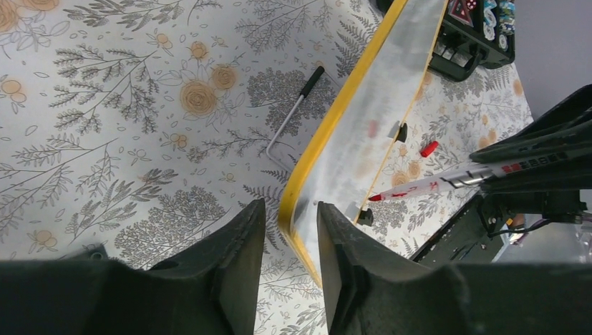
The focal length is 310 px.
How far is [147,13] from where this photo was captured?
0.323 meters

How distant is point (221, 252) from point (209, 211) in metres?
0.263

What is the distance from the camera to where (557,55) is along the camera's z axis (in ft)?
2.328

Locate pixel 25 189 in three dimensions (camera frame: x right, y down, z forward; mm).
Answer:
(-231, 19, 259)

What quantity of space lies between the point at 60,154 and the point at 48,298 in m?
0.306

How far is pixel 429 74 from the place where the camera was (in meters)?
0.549

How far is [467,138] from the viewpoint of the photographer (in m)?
0.589

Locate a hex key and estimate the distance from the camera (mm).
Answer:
(312,81), 414 mm

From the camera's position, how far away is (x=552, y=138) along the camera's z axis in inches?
5.38

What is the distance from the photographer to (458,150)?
22.49 inches

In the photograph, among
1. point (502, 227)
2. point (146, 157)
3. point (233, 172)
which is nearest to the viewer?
point (146, 157)

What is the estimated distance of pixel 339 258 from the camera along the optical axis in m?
0.082

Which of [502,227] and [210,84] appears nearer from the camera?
[210,84]

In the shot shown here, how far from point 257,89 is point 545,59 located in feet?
2.456

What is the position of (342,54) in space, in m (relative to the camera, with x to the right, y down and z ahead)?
(0.068, -0.166, 0.452)

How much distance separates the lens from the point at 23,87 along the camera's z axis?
26.5 cm

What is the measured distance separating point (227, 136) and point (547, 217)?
1.900 ft

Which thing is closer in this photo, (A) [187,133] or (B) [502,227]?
(A) [187,133]
